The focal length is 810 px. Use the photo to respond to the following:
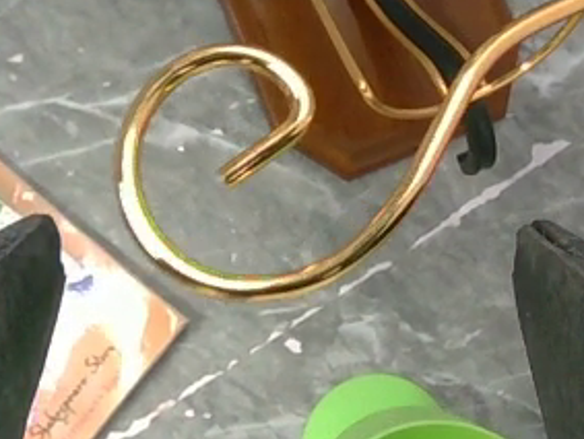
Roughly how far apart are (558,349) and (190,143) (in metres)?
0.311

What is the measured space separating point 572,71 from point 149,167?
228 millimetres

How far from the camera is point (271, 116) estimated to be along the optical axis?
0.409 metres

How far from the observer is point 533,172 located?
41.7cm

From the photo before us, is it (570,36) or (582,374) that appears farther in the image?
(570,36)

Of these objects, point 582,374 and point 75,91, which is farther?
point 75,91

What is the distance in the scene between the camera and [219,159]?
417 mm

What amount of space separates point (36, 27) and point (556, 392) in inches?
14.35

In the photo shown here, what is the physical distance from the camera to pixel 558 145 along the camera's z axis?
418mm

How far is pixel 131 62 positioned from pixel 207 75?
4.0 centimetres

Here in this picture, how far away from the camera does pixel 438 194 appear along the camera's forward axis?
1.366 ft

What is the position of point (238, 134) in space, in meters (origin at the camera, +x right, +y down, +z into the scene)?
(-0.028, -0.044, 0.418)

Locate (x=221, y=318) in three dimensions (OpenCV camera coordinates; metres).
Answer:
(-0.035, 0.048, 0.412)

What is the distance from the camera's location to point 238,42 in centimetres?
41.9

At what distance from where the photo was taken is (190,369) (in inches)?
16.16

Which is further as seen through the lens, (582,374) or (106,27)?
(106,27)

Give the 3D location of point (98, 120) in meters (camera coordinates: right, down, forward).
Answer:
(-0.100, -0.051, 0.418)

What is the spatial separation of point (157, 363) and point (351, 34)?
0.627ft

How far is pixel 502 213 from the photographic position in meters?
0.416

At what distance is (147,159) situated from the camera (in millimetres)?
417

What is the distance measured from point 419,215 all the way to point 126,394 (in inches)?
6.70
